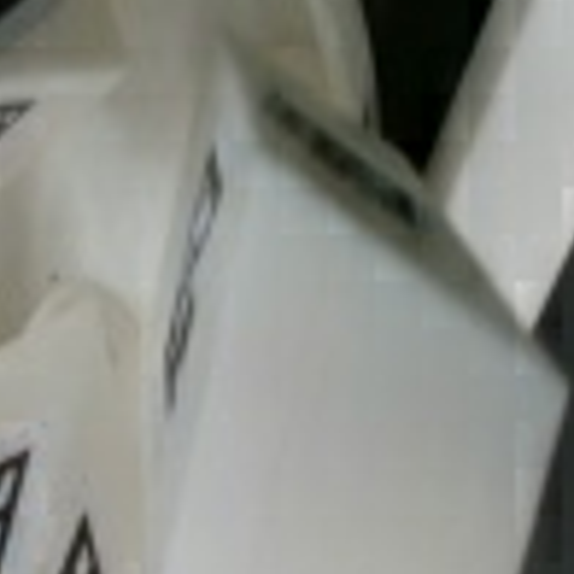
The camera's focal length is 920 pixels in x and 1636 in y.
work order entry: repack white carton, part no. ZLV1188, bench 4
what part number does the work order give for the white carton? the part number given is ZLV1188.
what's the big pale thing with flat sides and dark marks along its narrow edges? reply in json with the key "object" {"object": "a pale box-like object, possibly a carton"}
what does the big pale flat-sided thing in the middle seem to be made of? it looks like smooth white cardboard or plastic, though the photo is too blurry to be certain.
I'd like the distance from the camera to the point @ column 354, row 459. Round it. 4 in
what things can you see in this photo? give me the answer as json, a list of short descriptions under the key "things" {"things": ["pale box-like object with dark markings on its narrow sides", "cream surfaces with black angular marks", "plain whitish panel at the upper right", "dark background areas"]}
